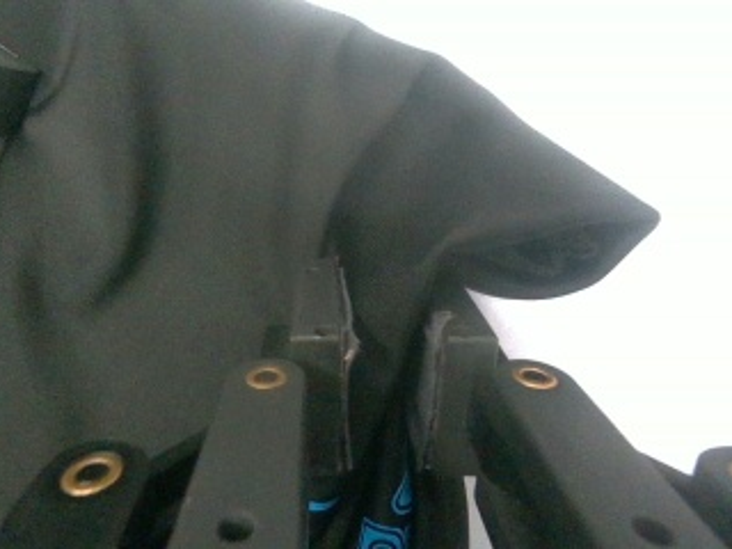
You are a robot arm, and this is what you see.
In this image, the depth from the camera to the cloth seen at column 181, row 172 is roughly 0.130 m.
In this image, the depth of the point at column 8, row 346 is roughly 0.115 m.
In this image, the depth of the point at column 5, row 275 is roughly 0.122 m.
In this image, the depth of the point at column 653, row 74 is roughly 0.150 m.
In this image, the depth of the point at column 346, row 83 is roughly 0.122 m.
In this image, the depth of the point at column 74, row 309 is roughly 0.117 m.
